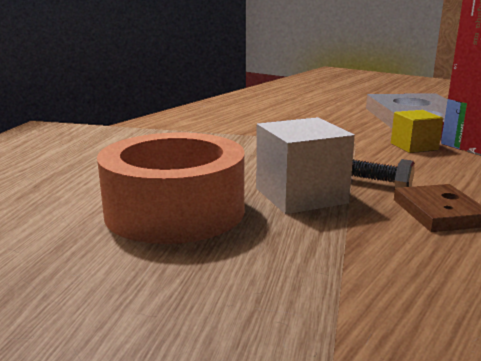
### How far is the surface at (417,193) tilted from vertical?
Approximately 90°

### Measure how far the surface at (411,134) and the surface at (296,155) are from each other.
Approximately 20.2cm

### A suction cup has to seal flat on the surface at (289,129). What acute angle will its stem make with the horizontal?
Approximately 90°

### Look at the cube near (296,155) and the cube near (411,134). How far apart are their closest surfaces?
Approximately 13.4cm

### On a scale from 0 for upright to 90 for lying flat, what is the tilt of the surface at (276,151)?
Approximately 0°

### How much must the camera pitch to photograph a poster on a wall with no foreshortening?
Approximately 21°

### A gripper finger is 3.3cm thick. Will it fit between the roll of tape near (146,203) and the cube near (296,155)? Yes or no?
No

